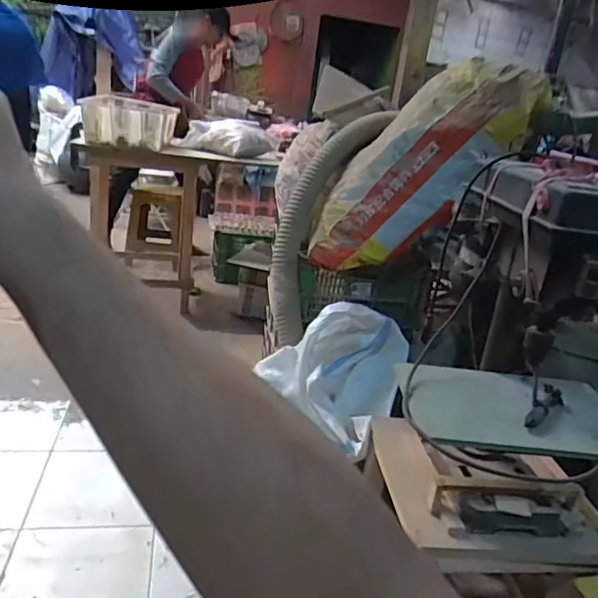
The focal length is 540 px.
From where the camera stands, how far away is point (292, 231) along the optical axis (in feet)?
4.977

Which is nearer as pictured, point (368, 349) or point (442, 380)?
point (442, 380)

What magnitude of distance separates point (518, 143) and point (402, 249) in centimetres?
38.7

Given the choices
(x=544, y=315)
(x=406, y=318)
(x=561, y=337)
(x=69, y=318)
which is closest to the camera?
(x=69, y=318)

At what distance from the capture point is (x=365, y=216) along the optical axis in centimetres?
141.4

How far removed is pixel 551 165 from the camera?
0.851 m

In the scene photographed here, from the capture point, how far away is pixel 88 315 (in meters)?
0.237

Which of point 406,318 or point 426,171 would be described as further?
point 406,318

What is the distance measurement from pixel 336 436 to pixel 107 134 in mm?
1756

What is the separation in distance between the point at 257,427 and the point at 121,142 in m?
2.390

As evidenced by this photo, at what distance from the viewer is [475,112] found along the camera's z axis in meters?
1.276

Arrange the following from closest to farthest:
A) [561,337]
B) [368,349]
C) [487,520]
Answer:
[487,520] → [368,349] → [561,337]

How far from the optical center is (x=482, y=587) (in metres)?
1.211

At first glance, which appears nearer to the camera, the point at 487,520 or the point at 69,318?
the point at 69,318

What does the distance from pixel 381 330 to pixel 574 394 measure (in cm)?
55.7

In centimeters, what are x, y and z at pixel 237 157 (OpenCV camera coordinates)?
(-27.9, -64.5, 247.6)

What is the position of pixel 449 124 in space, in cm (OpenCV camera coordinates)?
(35.7, -41.5, 129.3)

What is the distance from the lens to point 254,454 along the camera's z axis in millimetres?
207

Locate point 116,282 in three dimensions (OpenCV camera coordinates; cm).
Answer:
(-8.1, -0.8, 24.3)

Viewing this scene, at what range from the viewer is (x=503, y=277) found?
3.159ft

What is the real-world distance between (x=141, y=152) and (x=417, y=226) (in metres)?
1.498

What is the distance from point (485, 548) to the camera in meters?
0.915

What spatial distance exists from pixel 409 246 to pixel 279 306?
39.1 centimetres
